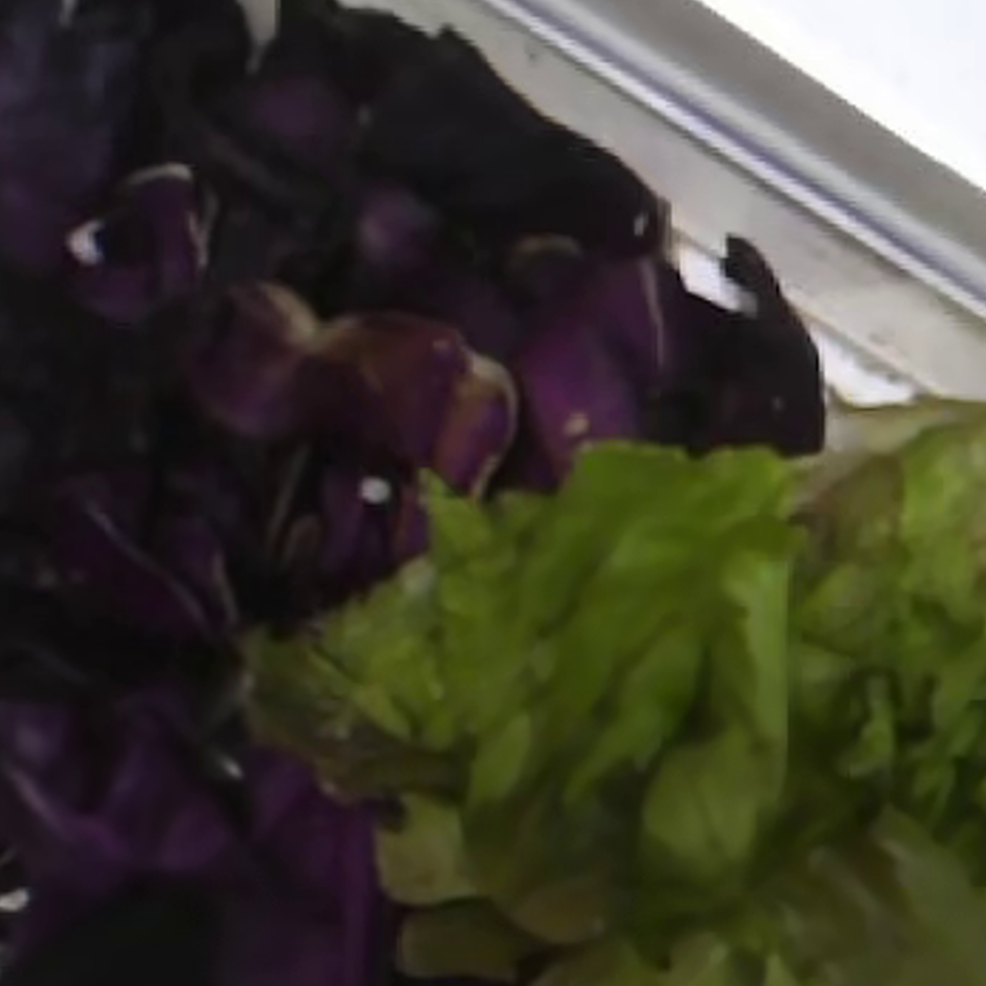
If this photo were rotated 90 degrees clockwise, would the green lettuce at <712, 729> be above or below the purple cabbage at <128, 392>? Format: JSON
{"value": "below"}

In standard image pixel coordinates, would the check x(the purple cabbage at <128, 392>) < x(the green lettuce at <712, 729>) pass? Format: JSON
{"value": "yes"}

